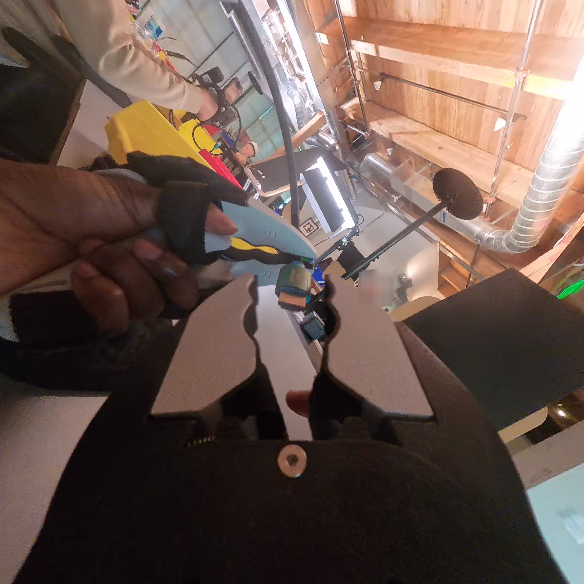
true distance the beige sleeve at (x=126, y=57) to pixel (x=406, y=183): 404.0 centimeters.
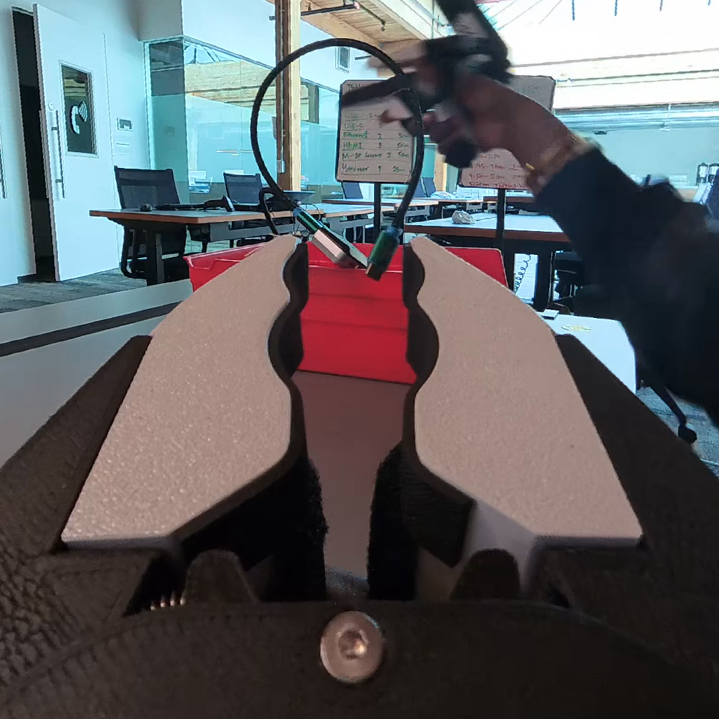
true distance pixel (x=57, y=22) to pixel (x=257, y=305): 592.0 centimeters.
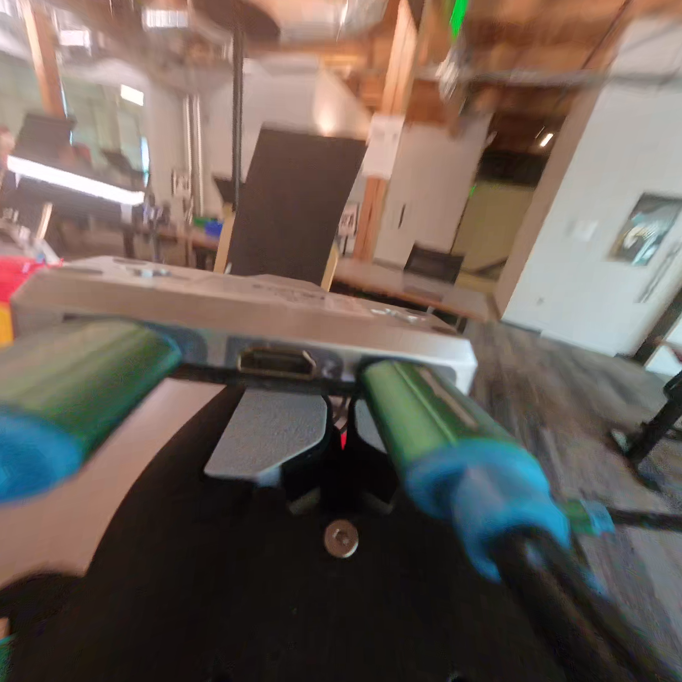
true distance the silver HDMI switch at (x=258, y=306) to pixel (x=552, y=190): 523.6 centimeters.
